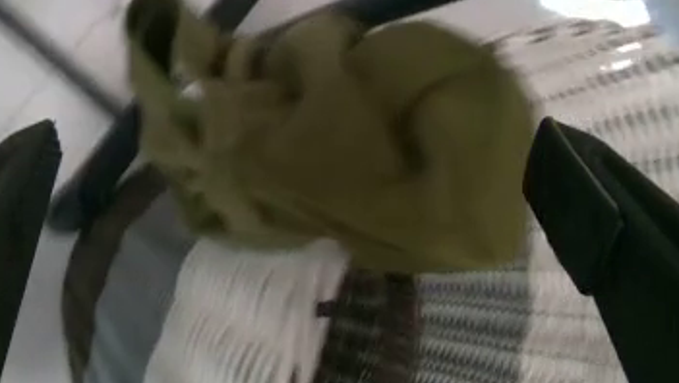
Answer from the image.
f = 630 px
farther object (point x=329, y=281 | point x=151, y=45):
point x=151, y=45
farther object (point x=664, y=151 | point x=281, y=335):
point x=664, y=151
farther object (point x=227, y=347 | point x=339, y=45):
point x=227, y=347
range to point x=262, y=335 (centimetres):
28
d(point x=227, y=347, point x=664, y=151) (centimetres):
35
